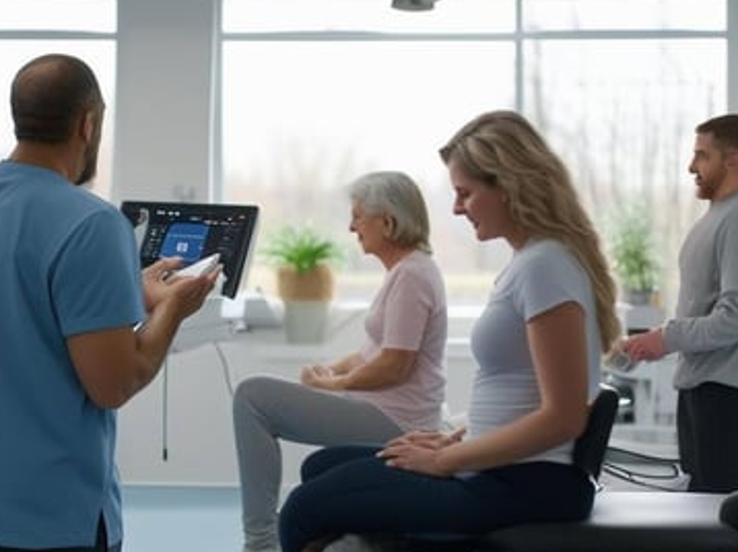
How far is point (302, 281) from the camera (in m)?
6.141
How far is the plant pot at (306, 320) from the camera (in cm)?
618.8
